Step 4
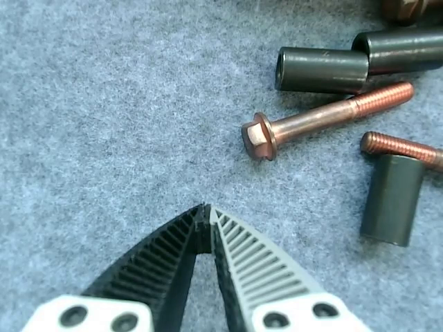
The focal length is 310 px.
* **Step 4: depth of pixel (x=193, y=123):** 5in
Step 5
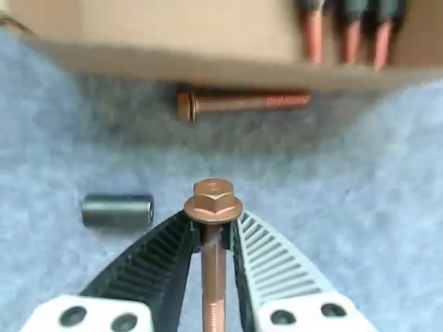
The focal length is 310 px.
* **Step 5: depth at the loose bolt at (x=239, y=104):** 7in
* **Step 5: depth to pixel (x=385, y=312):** 8in
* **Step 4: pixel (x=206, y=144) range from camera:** 5in
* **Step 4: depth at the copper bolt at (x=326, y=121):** 5in
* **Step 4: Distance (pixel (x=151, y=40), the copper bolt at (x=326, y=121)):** 3in
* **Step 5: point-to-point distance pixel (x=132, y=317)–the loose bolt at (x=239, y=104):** 5in
